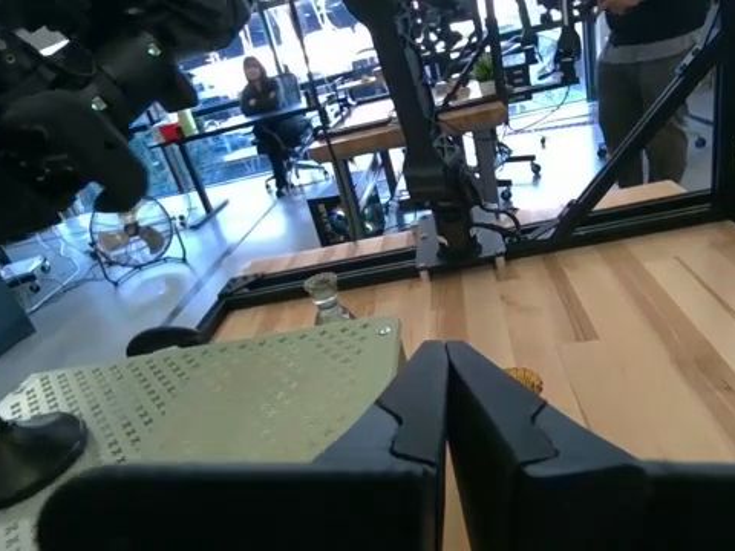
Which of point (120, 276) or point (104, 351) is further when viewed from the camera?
point (120, 276)

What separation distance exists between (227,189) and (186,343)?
4293mm

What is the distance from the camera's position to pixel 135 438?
321mm

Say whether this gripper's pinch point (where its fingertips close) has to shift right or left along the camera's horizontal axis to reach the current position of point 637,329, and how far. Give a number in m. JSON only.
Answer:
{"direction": "right", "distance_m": 0.262}

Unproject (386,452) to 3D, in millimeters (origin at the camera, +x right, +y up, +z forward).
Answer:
(2, -22, 61)

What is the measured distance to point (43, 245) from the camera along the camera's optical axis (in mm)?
4310

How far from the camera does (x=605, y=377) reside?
446 millimetres

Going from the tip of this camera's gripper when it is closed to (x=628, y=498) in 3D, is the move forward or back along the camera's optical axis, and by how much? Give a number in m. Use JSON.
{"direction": "back", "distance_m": 0.074}

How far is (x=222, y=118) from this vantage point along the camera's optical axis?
415.7cm

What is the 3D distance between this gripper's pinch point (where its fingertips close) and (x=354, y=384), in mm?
207

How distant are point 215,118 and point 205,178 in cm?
66.3

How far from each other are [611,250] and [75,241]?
4.50 meters

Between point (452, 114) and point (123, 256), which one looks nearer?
point (452, 114)

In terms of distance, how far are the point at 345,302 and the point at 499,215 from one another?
266 millimetres

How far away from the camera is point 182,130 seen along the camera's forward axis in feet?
13.55

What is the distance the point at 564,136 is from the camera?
393.7 cm

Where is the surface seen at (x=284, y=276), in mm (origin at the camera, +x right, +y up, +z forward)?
(-133, -1, 817)

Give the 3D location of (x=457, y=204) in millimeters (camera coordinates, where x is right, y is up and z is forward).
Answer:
(126, 99, 686)

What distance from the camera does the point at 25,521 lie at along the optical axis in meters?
0.28

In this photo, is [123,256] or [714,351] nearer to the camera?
[714,351]

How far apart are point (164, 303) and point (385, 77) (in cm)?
283.4

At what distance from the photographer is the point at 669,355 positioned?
1.464 ft

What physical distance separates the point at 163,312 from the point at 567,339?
9.328 feet

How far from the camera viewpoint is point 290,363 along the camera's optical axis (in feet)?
1.15

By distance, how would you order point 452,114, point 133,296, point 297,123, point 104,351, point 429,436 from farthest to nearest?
point 297,123
point 133,296
point 104,351
point 452,114
point 429,436

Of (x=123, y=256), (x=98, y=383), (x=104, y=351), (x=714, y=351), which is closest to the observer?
(x=98, y=383)

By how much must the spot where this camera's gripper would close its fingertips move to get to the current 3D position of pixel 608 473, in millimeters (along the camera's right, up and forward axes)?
(1, 5, -71)
